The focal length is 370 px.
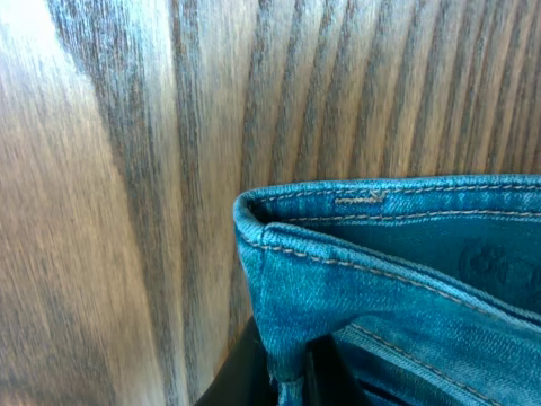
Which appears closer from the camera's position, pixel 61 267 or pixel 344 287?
pixel 344 287

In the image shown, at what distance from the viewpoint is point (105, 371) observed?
121mm

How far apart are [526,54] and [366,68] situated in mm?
36

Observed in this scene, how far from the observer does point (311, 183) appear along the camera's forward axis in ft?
0.30

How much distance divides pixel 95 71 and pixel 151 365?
3.49 inches

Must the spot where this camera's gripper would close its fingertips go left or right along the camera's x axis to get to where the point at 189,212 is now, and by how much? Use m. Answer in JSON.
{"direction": "left", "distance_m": 0.026}

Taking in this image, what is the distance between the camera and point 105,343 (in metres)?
0.12

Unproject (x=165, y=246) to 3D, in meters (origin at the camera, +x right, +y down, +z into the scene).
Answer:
(-0.029, 0.012, 0.104)

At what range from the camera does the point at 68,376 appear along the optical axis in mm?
123

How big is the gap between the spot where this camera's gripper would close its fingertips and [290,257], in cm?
2.7

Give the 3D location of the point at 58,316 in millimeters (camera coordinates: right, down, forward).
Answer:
(-65, 35, 115)

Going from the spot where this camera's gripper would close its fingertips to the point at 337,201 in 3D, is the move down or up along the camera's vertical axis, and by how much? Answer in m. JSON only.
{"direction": "up", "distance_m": 0.034}

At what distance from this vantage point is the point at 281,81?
86mm

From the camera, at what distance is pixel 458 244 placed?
9.0cm

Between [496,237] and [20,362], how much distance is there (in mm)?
149

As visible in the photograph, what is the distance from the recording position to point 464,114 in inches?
3.30

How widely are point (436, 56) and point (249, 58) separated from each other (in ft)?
0.14

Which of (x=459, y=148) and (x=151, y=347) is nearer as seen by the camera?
(x=459, y=148)

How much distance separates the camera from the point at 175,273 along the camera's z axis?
0.11 metres

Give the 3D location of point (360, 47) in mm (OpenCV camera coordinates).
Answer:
(20, -35, 82)

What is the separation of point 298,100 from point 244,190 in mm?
26

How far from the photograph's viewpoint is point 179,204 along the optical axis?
99mm

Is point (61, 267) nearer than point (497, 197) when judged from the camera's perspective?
No

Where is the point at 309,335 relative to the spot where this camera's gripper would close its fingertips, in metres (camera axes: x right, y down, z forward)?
(0.004, -0.006, -0.018)
